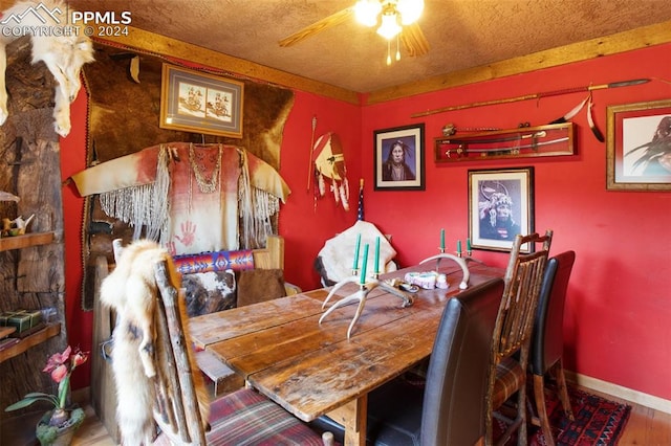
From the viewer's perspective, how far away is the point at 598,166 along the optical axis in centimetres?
248

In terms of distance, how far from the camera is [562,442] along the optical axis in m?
1.96

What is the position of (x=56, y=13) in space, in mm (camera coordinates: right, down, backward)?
(-1332, -1002, -1812)

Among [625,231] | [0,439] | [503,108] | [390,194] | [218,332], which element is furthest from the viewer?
[390,194]

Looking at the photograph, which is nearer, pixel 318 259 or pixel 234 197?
pixel 234 197

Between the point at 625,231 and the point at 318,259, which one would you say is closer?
the point at 625,231

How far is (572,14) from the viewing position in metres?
2.12

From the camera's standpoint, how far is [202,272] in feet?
8.11

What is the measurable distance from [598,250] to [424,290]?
4.35ft

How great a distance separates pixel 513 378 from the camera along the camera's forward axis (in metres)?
1.66

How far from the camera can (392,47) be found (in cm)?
260

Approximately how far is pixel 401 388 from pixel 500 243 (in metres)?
1.80

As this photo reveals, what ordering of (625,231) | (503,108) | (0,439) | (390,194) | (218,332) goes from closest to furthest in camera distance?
(218,332) < (0,439) < (625,231) < (503,108) < (390,194)

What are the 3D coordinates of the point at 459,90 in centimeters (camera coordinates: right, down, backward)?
(102, -109, -311)

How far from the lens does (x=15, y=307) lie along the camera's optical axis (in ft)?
6.41

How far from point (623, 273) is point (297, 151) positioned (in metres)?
2.51

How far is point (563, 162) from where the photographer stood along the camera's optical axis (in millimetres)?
2619

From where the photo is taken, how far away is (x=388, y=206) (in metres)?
3.67

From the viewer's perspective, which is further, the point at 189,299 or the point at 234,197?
the point at 234,197

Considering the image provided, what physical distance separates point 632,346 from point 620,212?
84 cm

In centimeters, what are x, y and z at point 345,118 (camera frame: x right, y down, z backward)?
(10, -101, -367)

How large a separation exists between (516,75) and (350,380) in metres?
2.66

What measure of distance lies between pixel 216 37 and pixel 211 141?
2.26 ft
